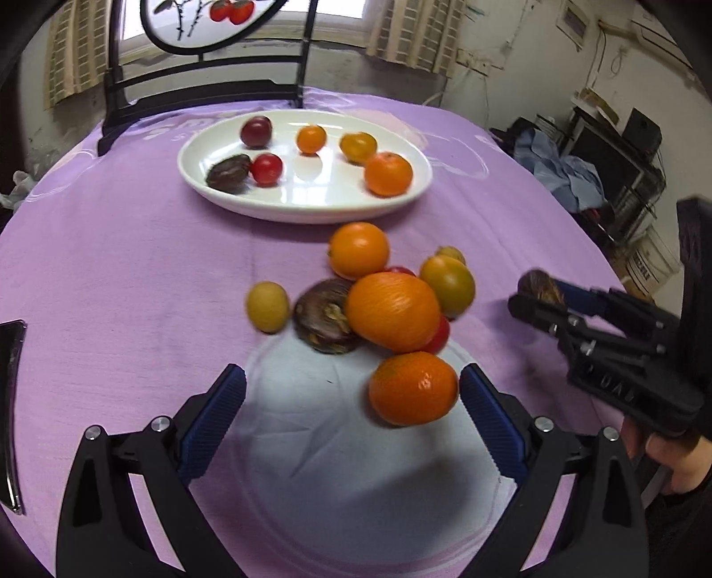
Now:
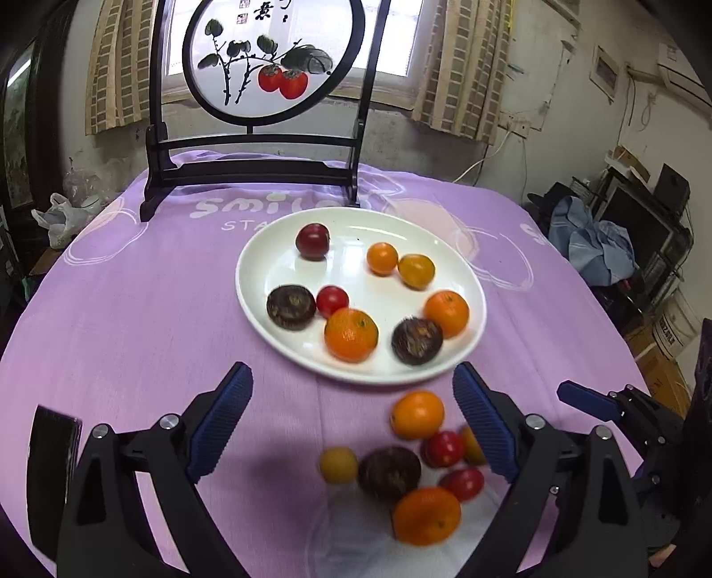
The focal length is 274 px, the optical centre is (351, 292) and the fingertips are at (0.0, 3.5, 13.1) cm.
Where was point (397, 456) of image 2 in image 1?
[334, 286]
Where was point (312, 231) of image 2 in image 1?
[255, 121]
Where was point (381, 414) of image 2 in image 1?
[321, 259]
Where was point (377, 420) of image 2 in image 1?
[316, 265]
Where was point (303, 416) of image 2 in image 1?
[233, 263]
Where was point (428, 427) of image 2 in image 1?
[370, 256]
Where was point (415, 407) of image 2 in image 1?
[355, 236]
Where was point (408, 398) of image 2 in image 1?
[346, 227]
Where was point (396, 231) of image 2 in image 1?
[340, 125]
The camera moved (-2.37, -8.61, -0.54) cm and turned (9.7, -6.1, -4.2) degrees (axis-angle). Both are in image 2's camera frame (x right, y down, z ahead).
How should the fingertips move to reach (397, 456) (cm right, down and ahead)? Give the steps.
Same point in image 1: (334, 286)
Lens distortion: too large to triangulate
Depth by eye ≈ 15.7 cm
Right of the camera ≈ 3.0 cm
Down from the camera ≈ 10.9 cm
Offset = (right, down, depth) − fingertips = (3.0, 10.9, 15.7) − (0.0, 3.5, 13.1) = (3.0, 7.4, 2.6) cm
If I closed now, would that point be between the fingertips? no
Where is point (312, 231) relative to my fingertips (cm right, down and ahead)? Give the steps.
Same point in image 1: (255, 121)
Lens distortion: too large to triangulate
Depth by eye ≈ 29.5 cm
Right of the camera ≈ -4.4 cm
Down from the camera ≈ -6.7 cm
Offset = (right, down, depth) − fingertips = (-4.4, -6.7, 29.5) − (0.0, 3.5, 13.1) = (-4.4, -10.2, 16.4) cm
If I closed now, would that point be between the fingertips? no
